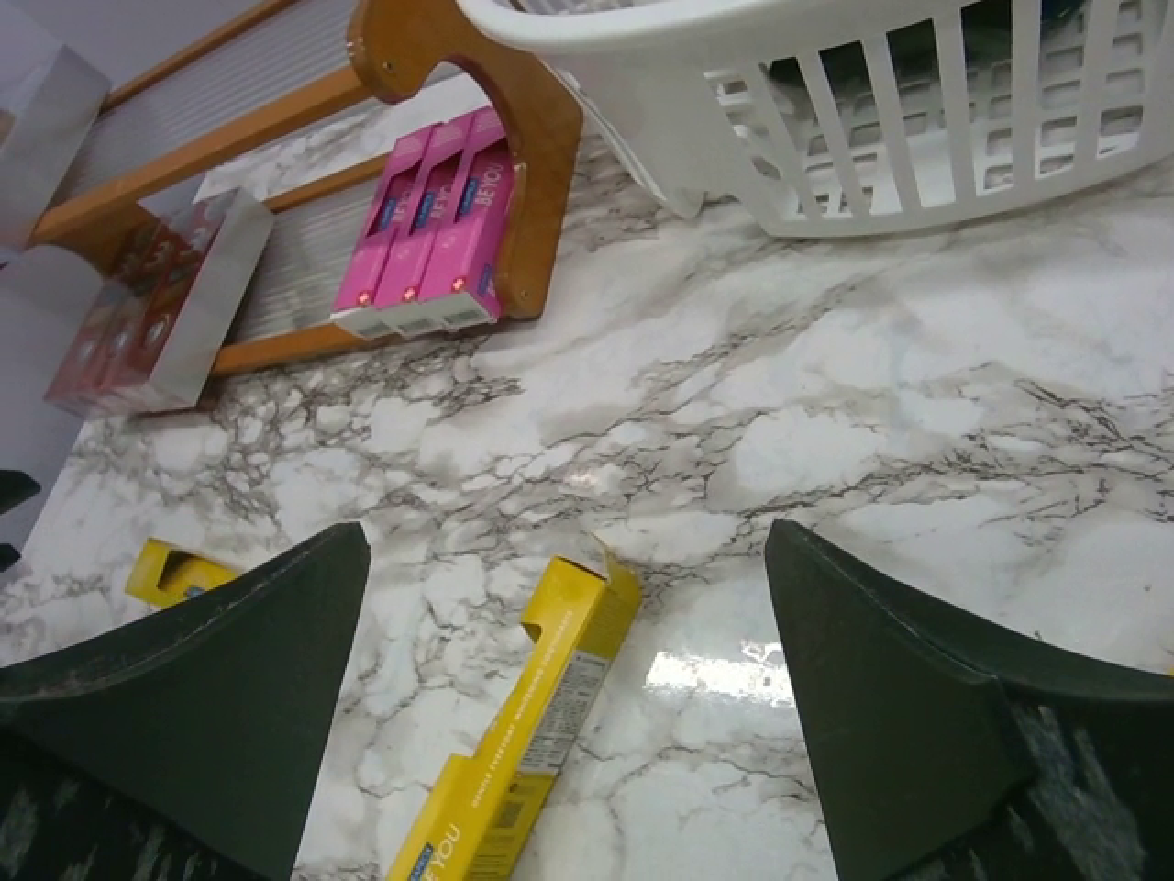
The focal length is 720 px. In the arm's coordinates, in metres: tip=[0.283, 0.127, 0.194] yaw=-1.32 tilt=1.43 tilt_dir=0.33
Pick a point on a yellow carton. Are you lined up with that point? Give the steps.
Yellow carton: pixel (479, 815)
Going straight down, the gripper lands at: (797, 694)
Offset right in the picture ≈ -0.126 m
Offset up in the picture ≈ -0.040 m
Picture right, in the arm's axes = (cos(yaw), sin(yaw)) = (cos(-1.32), sin(-1.32)) = (0.248, -0.969)
Picture up, in the arm's axes = (-sin(yaw), cos(yaw)) = (0.969, 0.248)
Move = offset right × picture right + offset up × picture up = -0.126 × (0.248, -0.969) + (-0.040) × (0.969, 0.248) = (-0.070, 0.112) m
New position = tip + move = (0.283, 0.127) + (-0.070, 0.112) = (0.213, 0.239) m
Length of the move = √((-0.070)² + 0.112²) = 0.132 m
Lined up (within 0.02 m)? 0.132 ≥ 0.02, so no
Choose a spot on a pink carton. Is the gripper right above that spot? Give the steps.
Pink carton: pixel (459, 298)
Going straight down, the gripper lands at: (797, 694)
Offset right in the picture ≈ -0.142 m
Offset up in the picture ≈ 0.221 m
Picture right, in the arm's axes = (cos(yaw), sin(yaw)) = (cos(-1.32), sin(-1.32)) = (0.248, -0.969)
Picture up, in the arm's axes = (-sin(yaw), cos(yaw)) = (0.969, 0.248)
Move = offset right × picture right + offset up × picture up = -0.142 × (0.248, -0.969) + 0.221 × (0.969, 0.248) = (0.179, 0.192) m
New position = tip + move = (0.283, 0.127) + (0.179, 0.192) = (0.462, 0.319) m
Length of the move = √(0.179² + 0.192²) = 0.262 m
Lined up (within 0.02 m)? 0.262 ≥ 0.02, so no
